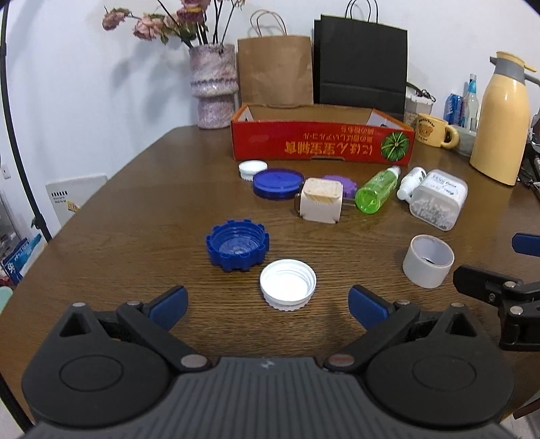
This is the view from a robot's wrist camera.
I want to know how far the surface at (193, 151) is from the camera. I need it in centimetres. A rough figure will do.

49 cm

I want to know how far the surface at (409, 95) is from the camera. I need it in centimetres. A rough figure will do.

57 cm

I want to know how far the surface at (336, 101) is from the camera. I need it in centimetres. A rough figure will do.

60 cm

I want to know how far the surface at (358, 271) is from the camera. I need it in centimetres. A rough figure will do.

21 cm

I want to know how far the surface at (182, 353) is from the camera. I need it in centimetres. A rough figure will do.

6 cm

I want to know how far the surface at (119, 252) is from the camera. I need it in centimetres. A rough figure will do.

23 cm

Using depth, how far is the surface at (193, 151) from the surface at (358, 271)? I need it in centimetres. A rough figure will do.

41 cm

